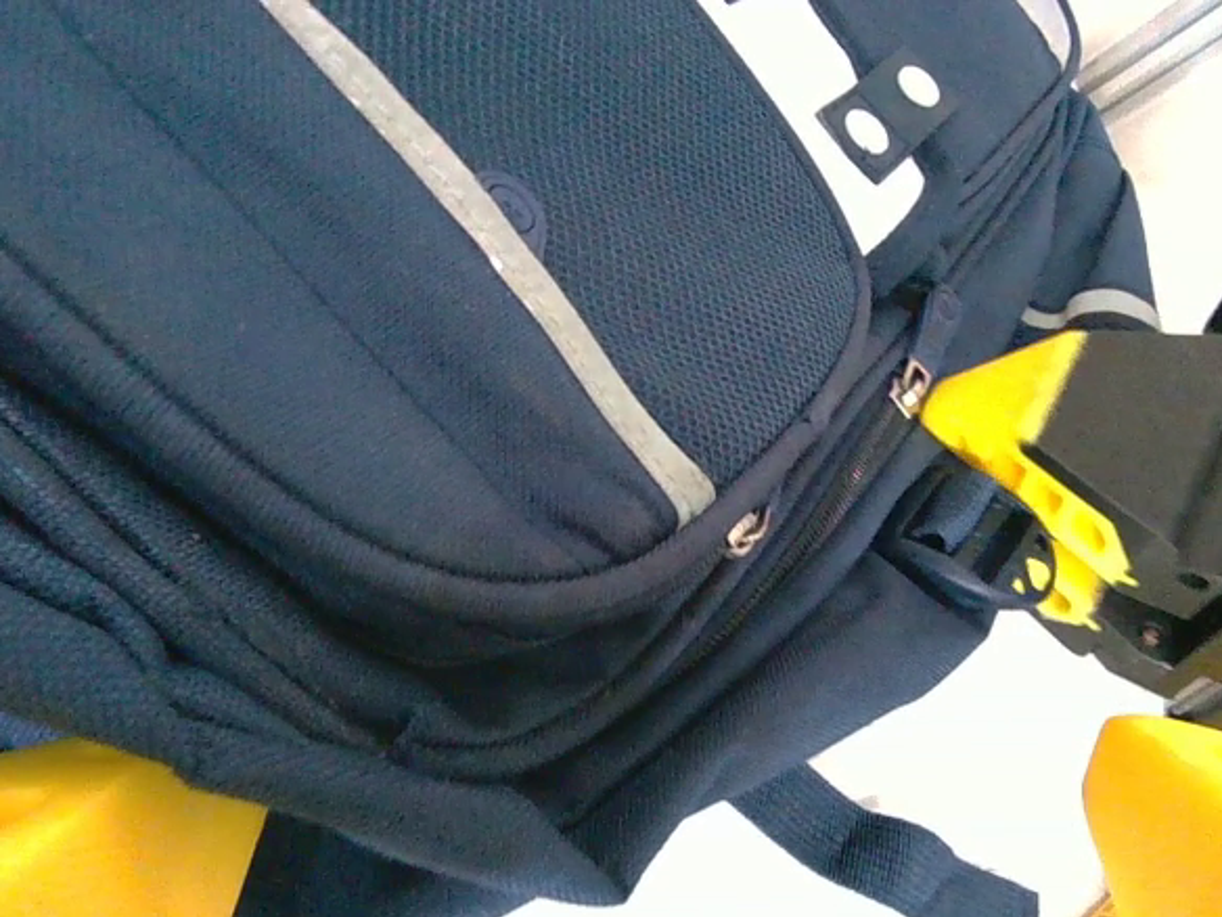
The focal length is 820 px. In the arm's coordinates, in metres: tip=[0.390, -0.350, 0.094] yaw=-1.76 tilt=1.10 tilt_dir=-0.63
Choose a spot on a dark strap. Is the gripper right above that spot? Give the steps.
Dark strap: pixel (890, 859)
Spot straight below the gripper: (526, 774)
Gap right in the picture ≈ 0.131 m
Gap up in the picture ≈ -0.010 m
Picture right, in the arm's axes = (cos(yaw), sin(yaw)) = (cos(-1.76), sin(-1.76)) = (-0.188, -0.982)
Picture up, in the arm's axes = (-sin(yaw), cos(yaw)) = (0.982, -0.188)
Move = gap right × picture right + gap up × picture up = 0.131 × (-0.188, -0.982) + (-0.010) × (0.982, -0.188) = (-0.034, -0.127) m
Target = tip + move = (0.390, -0.350) + (-0.034, -0.127) = (0.356, -0.477) m
Length of the move = √((-0.034)² + (-0.127)²) = 0.131 m
Lined up (within 0.02 m)? 0.131 ≥ 0.02, so no
